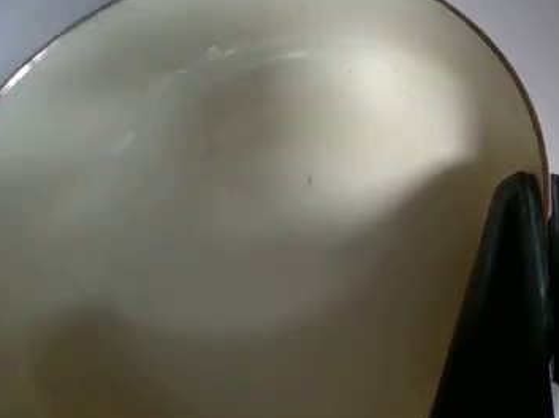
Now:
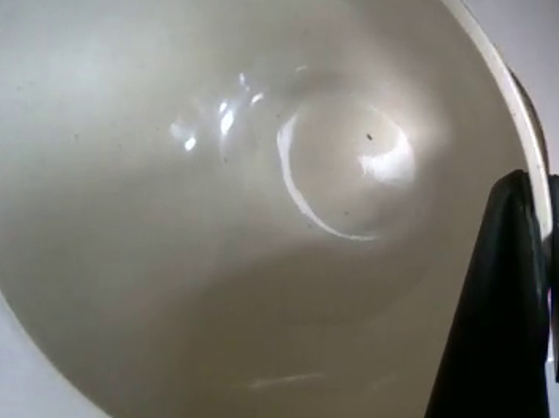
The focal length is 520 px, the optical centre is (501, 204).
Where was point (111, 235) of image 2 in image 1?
out of view
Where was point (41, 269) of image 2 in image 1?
out of view
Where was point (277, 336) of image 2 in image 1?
out of view
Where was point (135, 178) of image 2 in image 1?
out of view
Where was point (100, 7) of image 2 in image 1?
out of view
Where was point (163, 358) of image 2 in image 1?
out of view
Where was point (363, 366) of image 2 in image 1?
out of view
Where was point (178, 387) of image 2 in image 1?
out of view
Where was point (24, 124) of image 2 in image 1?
out of view
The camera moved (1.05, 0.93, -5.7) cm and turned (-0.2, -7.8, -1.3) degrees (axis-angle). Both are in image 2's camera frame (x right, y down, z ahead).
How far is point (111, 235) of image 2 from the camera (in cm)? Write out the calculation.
Match in image 1: out of view, so can't triangulate
Depth ≈ 14.6 cm
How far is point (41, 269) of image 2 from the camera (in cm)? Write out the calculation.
Match in image 1: out of view, so can't triangulate
Depth ≈ 13.3 cm
